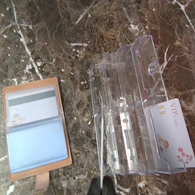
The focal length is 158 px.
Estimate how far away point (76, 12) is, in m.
0.386
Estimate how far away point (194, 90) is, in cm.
35.8
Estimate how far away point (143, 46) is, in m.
0.273
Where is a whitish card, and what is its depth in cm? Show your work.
Pixel: (33, 107)
Opposite edges: (8, 111), (57, 101)
Apparent size = √((57 - 8)² + (111 - 101)²) = 50 px
Real size ≈ 9.0 cm
Depth = focal length · real size / apparent size = 158 · 9.0 / 50 = 28.4 cm
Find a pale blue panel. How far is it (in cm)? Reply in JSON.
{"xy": [37, 144], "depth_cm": 27.4}
